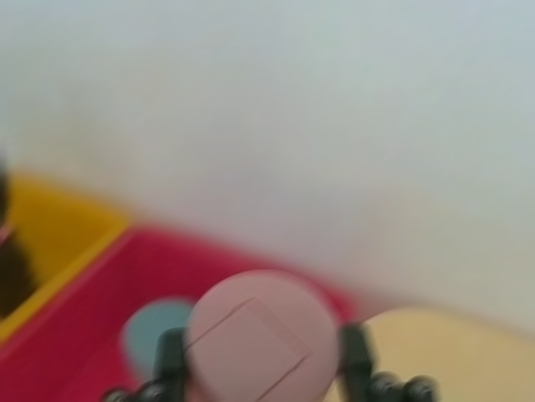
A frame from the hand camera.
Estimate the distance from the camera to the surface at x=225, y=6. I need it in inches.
12.8
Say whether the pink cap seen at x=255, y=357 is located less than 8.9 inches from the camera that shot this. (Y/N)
Y
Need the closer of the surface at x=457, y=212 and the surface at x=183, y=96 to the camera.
surface at x=457, y=212
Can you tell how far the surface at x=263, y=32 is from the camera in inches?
12.7
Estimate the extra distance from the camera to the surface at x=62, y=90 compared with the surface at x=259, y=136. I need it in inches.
2.8
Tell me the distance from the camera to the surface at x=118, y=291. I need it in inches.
13.2
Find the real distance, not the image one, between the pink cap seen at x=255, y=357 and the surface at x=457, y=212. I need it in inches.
8.0
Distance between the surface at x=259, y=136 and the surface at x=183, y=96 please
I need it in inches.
2.5
